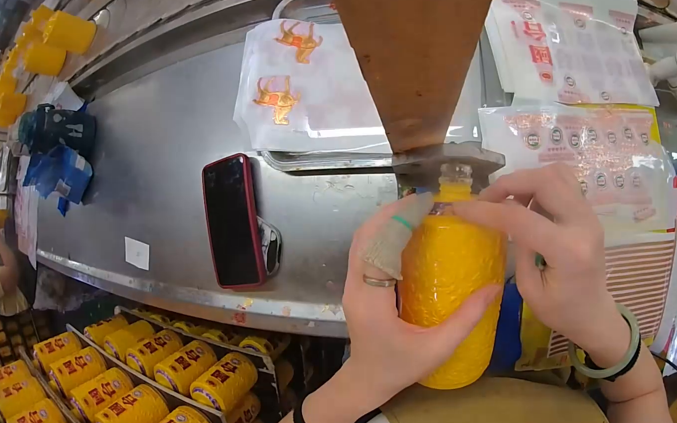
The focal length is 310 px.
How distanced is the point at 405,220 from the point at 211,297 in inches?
13.71

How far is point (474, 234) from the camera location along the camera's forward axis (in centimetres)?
18.9

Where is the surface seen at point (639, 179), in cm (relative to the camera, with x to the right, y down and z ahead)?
(38.6, -4.2, 25.1)

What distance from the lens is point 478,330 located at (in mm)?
206

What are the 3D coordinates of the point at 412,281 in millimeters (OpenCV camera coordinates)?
(54, 52, 216)

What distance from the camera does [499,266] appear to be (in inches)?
7.83

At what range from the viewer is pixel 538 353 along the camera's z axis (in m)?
0.291

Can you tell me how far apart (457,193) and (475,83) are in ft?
0.595

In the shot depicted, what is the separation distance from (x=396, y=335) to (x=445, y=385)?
0.283ft

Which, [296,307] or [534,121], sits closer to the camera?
[534,121]

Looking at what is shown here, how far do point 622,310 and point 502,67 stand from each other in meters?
0.296

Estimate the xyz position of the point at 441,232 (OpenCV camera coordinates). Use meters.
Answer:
(0.068, 0.014, 0.195)

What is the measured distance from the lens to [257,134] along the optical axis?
37.2 cm

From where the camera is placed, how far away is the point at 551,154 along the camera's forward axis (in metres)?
0.281

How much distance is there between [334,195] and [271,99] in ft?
0.479

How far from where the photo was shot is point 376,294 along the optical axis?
0.184m

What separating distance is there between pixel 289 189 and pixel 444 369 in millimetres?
271

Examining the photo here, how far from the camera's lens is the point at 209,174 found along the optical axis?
1.285 ft

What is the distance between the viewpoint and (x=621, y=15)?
0.230 metres
